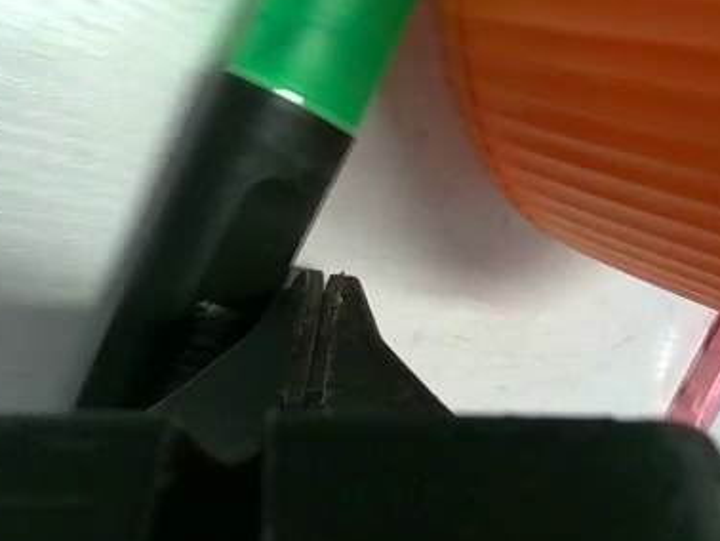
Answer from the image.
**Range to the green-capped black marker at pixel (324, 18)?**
I'd estimate 117 millimetres.

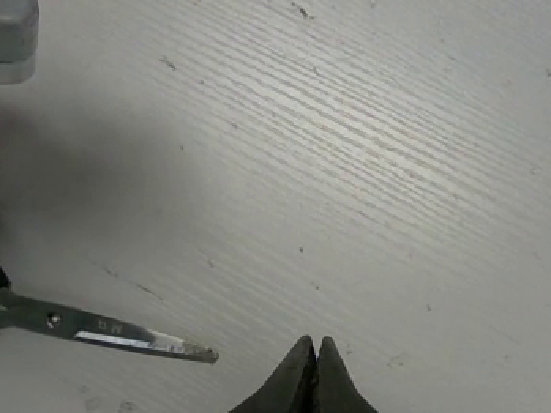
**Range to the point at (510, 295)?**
I'd estimate 257 millimetres.

